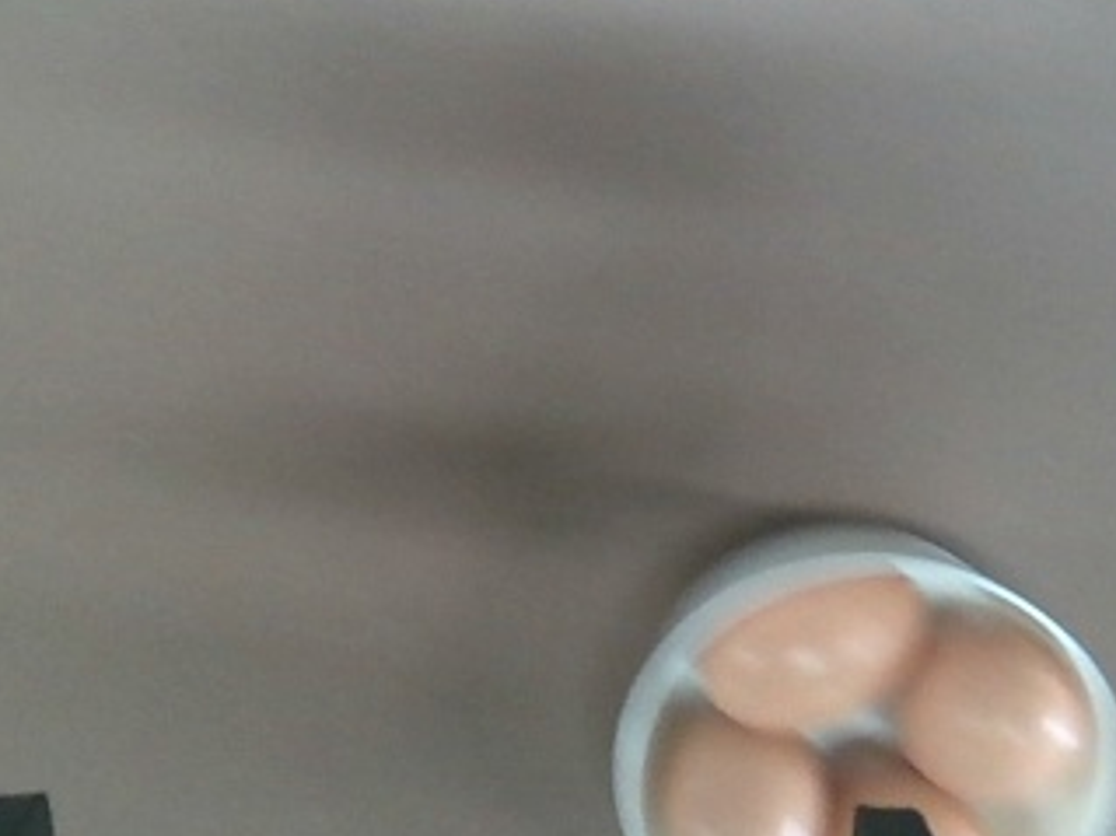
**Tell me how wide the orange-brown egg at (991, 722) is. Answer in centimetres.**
4.7 cm

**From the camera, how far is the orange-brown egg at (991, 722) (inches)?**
12.6 in

